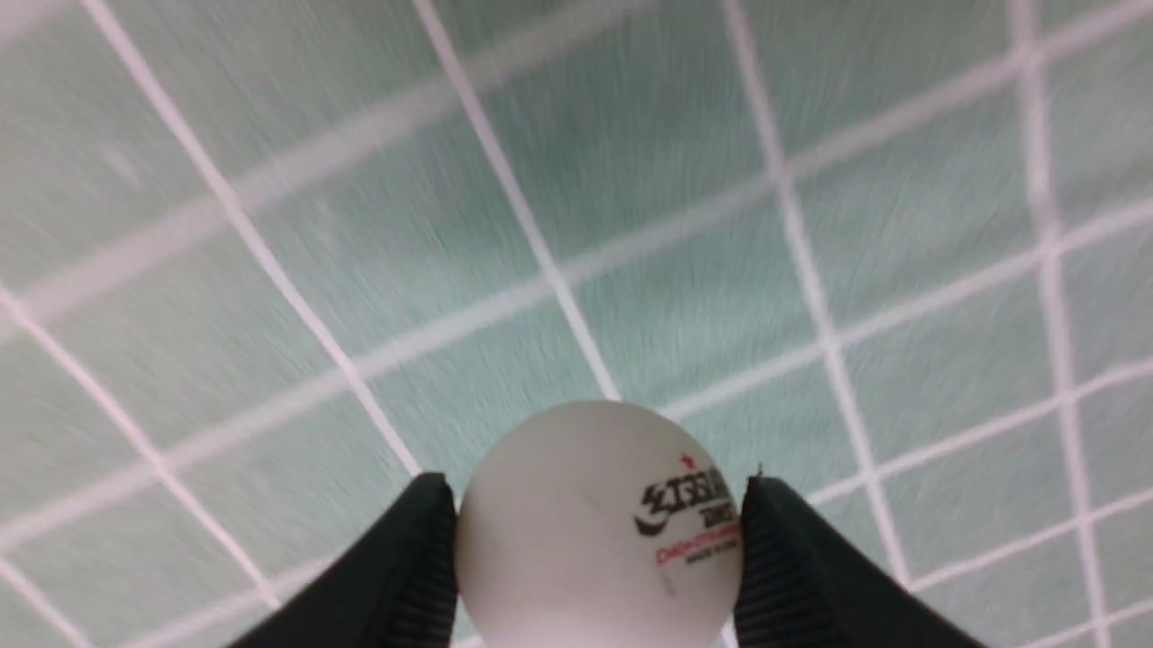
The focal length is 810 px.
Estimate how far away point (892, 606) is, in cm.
8.2
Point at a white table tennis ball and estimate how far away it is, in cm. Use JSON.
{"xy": [602, 552], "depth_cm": 9.4}
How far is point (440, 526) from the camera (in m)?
0.103
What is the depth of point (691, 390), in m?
0.176
